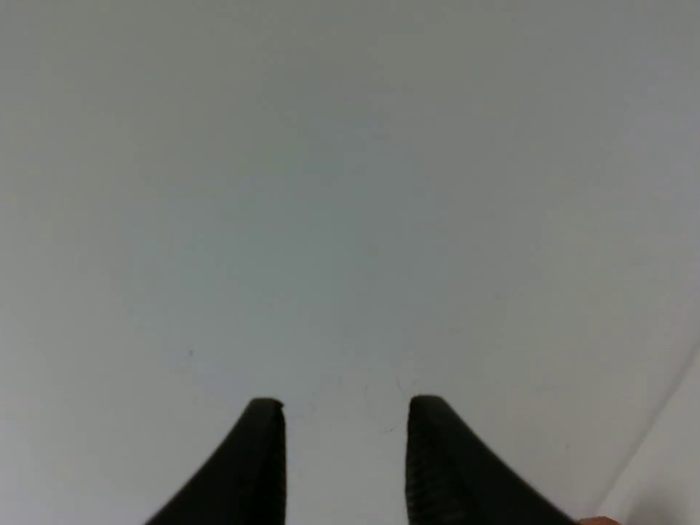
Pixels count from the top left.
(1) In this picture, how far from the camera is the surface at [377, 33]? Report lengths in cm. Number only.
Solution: 54.5
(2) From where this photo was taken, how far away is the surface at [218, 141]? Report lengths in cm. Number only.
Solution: 58.0
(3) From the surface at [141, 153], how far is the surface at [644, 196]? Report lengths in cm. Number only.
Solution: 42.6
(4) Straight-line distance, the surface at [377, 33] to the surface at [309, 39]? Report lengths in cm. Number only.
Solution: 5.6
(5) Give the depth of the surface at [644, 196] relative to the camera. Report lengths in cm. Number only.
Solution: 54.4
